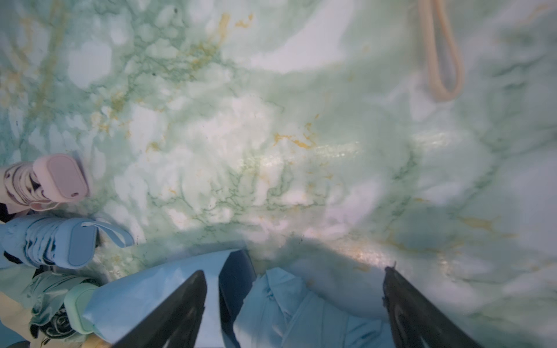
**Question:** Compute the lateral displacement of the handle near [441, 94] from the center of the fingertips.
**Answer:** 6.9 centimetres to the right

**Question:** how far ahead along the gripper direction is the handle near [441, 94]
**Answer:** 3.3 centimetres

